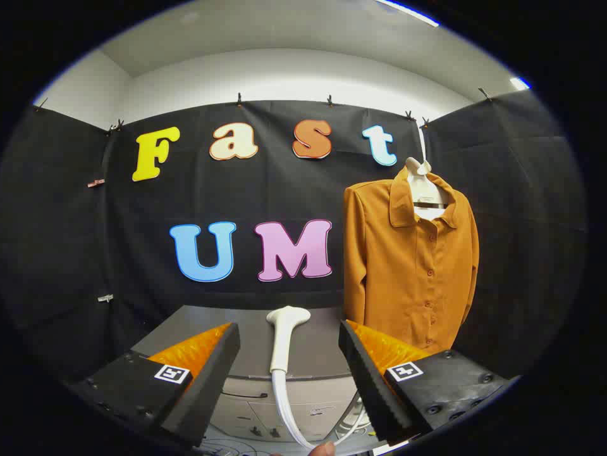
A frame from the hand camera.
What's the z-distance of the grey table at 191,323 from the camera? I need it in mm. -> 470 millimeters.
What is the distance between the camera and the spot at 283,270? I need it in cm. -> 98.5 centimeters.
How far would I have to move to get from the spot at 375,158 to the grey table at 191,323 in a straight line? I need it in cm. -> 121.7 centimeters.
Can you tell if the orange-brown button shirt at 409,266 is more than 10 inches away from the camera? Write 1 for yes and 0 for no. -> 1
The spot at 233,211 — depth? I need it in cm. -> 92.0 centimeters.
